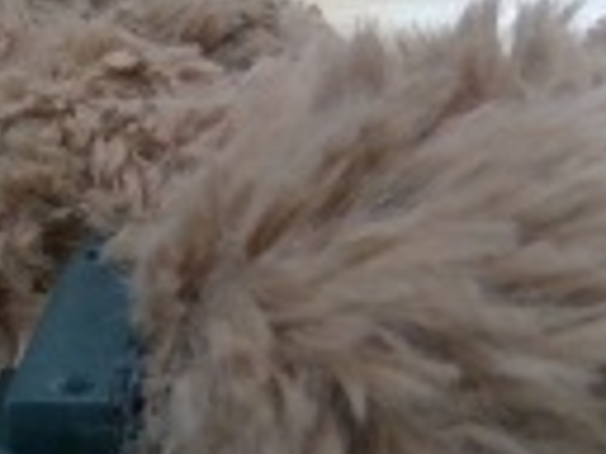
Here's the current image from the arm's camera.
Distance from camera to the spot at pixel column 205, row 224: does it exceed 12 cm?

no

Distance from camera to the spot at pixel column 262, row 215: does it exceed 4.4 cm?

yes

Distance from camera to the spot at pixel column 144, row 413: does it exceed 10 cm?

no

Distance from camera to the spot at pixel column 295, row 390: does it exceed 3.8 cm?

yes

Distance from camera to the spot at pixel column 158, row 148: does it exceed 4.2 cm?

yes

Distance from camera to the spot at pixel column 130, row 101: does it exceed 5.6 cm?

yes

